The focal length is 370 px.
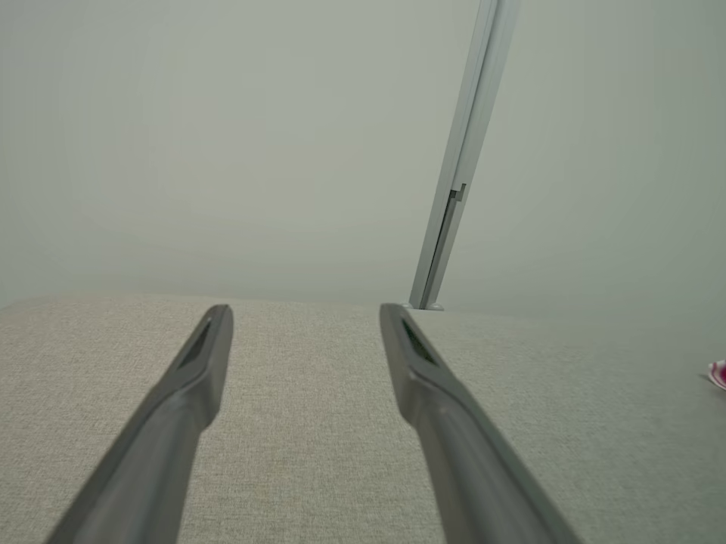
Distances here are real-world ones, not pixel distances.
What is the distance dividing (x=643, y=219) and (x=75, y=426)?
3.452 ft

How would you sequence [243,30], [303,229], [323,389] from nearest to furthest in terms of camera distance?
[323,389], [243,30], [303,229]

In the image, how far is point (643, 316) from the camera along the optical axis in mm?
973

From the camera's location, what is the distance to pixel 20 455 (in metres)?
0.204

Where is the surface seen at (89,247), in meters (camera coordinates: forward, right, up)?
(0.640, -0.511, 0.048)

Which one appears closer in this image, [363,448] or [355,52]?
[363,448]

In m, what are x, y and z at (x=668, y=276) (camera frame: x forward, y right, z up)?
(0.938, 0.715, -0.013)

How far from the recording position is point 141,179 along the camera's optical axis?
62.1cm

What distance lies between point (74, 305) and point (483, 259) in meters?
0.752

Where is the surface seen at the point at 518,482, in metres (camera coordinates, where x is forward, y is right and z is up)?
(0.059, 0.024, -0.033)

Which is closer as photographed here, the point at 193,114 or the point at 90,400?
the point at 90,400

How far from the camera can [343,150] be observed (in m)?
0.689

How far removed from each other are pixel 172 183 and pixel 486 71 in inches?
23.60

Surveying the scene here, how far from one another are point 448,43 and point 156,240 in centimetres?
63.0

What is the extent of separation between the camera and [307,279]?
2.511ft

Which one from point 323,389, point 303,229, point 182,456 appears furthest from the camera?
point 303,229

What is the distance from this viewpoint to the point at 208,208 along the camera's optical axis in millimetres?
667

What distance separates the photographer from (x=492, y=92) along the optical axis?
28.25 inches

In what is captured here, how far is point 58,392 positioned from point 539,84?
2.801 feet

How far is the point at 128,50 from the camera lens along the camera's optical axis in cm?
54.7

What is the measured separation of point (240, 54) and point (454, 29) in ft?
1.190

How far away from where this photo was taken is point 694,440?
340 mm

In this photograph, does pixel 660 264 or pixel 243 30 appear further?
pixel 660 264
